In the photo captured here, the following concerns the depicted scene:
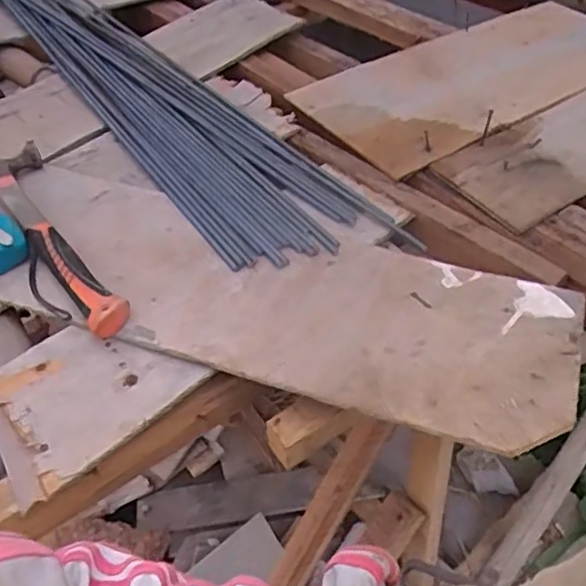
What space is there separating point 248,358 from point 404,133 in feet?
1.333

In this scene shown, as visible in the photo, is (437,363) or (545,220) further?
(545,220)

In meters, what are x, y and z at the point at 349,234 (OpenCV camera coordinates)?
(0.064, -0.066, 0.718)

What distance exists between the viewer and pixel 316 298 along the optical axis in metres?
0.649

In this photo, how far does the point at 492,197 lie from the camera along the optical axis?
74.5 centimetres

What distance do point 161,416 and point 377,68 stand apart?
24.78 inches

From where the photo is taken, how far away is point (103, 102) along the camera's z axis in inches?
36.64

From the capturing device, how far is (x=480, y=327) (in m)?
0.613

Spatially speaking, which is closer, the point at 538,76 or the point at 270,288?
the point at 270,288

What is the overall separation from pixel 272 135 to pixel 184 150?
4.68 inches

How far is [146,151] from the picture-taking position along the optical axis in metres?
0.824

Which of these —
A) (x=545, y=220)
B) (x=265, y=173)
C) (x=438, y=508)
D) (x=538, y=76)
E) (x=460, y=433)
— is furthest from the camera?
(x=438, y=508)

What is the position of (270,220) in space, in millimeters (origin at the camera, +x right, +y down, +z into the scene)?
(-25, -81, 716)

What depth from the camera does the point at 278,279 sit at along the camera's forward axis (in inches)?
26.19

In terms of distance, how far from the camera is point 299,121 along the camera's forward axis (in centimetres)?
87.0

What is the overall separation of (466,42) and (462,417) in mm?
699

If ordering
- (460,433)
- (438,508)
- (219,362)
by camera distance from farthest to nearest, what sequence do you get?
(438,508)
(219,362)
(460,433)

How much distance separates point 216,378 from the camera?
614 millimetres

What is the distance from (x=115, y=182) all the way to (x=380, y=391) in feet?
1.404

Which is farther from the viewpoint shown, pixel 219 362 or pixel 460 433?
pixel 219 362

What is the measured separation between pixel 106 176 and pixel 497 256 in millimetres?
476

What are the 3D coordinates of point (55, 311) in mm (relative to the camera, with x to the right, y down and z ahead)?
(-237, 18, 650)

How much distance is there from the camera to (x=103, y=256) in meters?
0.706
